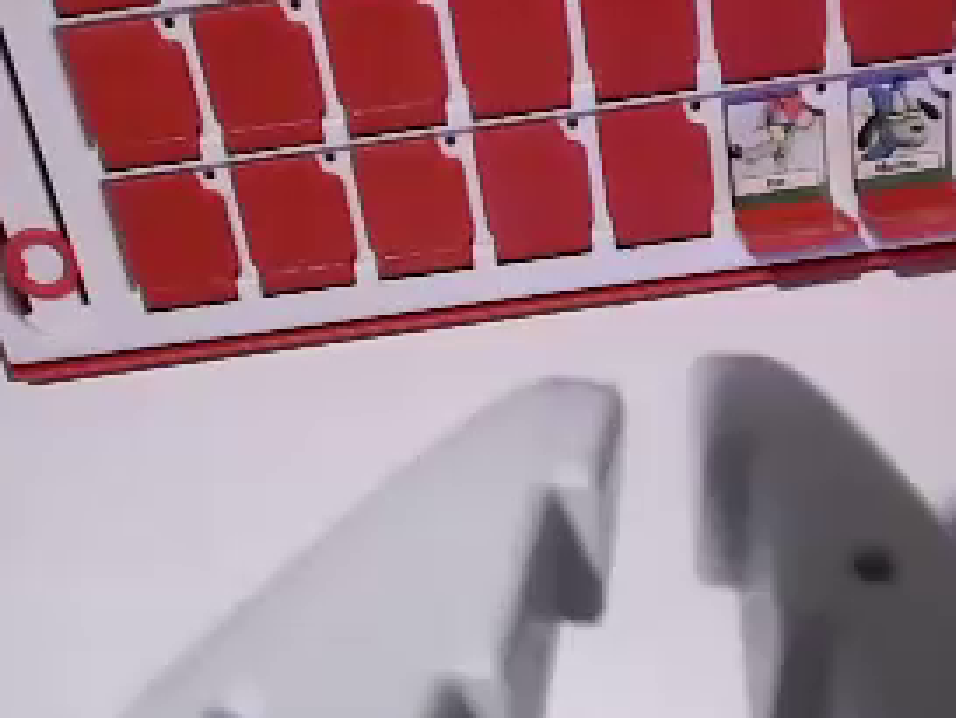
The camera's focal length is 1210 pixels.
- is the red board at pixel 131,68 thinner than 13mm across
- no
